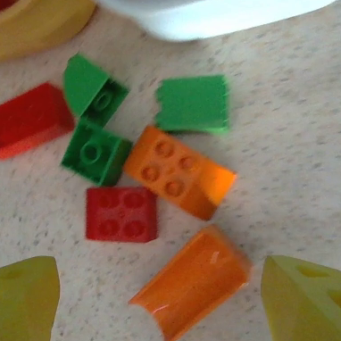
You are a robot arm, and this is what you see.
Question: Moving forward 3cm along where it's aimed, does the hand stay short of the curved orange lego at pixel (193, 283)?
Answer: yes

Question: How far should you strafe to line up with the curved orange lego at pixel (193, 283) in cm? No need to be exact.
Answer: Centering the tool tip on the curved orange lego at pixel (193, 283) calls for a sideways translation of 2cm to the right.

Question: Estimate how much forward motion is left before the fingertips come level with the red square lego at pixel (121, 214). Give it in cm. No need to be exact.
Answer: Ignoring sideways offset, the red square lego at pixel (121, 214) is ahead of the fingertips along the tool axis by 10cm.

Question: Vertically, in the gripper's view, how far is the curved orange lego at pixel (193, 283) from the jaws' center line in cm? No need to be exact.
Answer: In the eye-in-hand camera, the up/down gap between the gripper's aim and the curved orange lego at pixel (193, 283) is 7cm down.

